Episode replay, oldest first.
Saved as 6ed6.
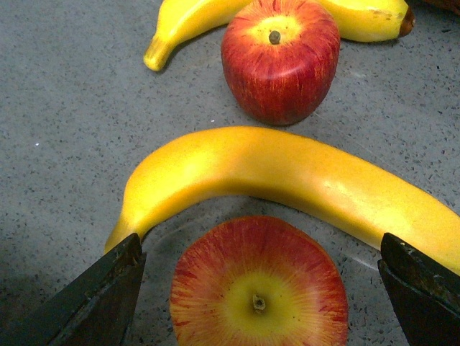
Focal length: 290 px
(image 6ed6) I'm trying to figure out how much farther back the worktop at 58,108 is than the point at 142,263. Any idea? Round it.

13 centimetres

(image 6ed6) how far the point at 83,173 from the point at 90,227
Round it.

4 centimetres

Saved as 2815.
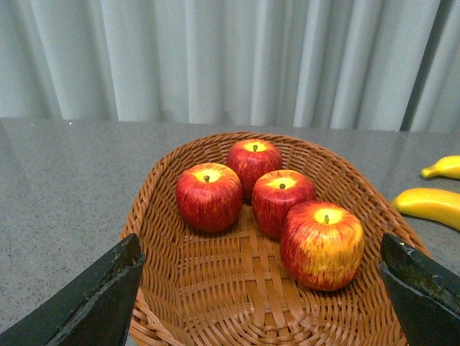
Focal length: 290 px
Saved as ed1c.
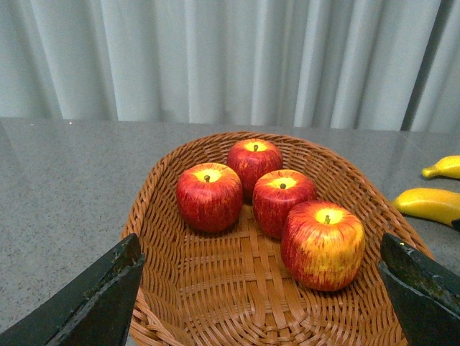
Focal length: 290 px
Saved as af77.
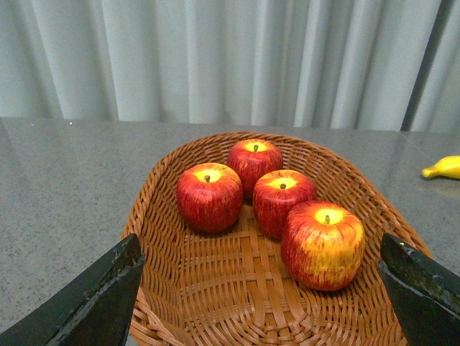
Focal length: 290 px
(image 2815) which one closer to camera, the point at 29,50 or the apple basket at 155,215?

the apple basket at 155,215

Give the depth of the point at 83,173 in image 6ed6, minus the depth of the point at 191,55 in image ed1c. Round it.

-38 centimetres

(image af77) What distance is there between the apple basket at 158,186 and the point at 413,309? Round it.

26 centimetres

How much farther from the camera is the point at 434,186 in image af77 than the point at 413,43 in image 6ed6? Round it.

22 centimetres

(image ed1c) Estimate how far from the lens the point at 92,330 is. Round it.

7 centimetres

